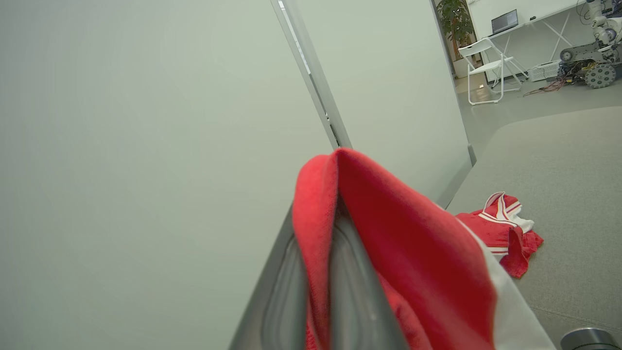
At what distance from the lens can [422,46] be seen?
1148 mm

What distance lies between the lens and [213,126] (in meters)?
0.55

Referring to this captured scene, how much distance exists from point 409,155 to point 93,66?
3.510 ft

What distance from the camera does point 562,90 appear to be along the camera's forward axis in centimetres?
242.6

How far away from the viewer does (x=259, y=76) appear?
2.037 ft

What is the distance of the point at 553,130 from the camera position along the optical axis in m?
0.92

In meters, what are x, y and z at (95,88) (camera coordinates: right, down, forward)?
(-0.397, -0.140, 0.413)

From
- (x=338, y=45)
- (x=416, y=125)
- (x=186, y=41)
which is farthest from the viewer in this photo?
(x=416, y=125)

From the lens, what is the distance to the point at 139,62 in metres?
0.46

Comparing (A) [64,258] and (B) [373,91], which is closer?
(A) [64,258]

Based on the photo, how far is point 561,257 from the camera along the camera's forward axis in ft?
1.50

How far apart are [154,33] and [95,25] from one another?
0.10 m

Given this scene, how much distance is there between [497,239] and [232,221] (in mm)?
577

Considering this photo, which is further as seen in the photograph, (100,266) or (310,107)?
(310,107)

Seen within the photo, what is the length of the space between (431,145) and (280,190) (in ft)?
2.88

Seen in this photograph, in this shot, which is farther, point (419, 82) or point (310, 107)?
point (419, 82)

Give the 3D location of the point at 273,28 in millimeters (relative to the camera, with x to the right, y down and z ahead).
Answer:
(-108, -380, 652)

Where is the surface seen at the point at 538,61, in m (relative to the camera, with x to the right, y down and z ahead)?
(3.048, -1.397, 3.035)

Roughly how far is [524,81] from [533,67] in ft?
0.70

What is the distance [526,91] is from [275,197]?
3.74 metres

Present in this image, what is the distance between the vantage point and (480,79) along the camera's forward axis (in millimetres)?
3592

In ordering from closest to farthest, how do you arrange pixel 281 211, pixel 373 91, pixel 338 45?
1. pixel 281 211
2. pixel 338 45
3. pixel 373 91

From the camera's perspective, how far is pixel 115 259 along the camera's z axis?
43.3 cm
